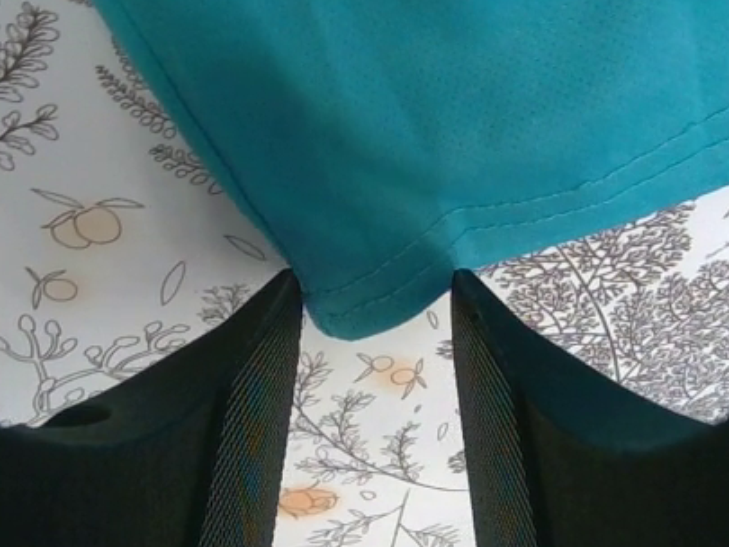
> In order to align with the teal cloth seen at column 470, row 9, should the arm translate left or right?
right
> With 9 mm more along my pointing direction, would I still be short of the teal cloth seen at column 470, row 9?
yes
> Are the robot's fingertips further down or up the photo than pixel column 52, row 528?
up
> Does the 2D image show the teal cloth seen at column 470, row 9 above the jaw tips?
yes
